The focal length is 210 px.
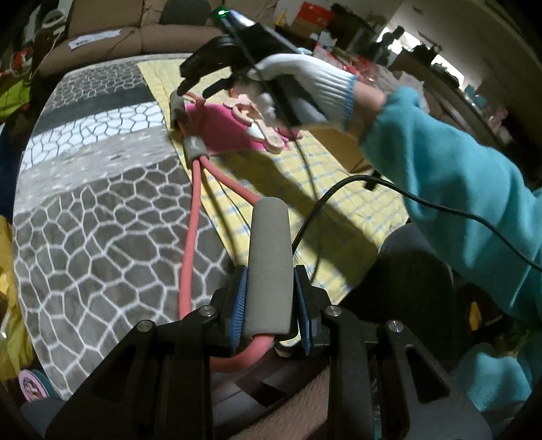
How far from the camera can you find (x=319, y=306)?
85mm

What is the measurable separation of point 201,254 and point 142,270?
0.07 meters

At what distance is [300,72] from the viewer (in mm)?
172

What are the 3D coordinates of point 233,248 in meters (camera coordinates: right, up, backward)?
(-0.042, -0.035, -0.239)

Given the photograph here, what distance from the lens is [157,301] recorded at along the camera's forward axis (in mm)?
175

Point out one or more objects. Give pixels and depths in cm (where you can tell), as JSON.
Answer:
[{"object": "brown sofa", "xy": [119, 37]}, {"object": "teal sleeve", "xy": [440, 176], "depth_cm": 14.2}, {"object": "black cable", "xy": [333, 188]}, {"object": "pink resistance band", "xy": [190, 237]}]

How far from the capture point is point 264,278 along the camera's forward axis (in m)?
0.10

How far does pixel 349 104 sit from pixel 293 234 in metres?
0.18

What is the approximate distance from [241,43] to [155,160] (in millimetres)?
194

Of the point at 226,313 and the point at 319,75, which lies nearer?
the point at 226,313

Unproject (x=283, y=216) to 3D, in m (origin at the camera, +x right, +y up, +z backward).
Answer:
(0.009, 0.001, -0.133)

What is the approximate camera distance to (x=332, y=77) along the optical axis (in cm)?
16.6

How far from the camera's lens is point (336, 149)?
435 millimetres

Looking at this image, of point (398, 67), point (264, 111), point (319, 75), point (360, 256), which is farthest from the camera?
point (398, 67)

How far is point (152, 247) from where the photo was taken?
0.659 feet

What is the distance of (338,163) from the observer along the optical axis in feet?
1.43

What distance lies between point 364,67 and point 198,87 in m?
0.78

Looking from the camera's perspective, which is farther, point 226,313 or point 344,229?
point 344,229
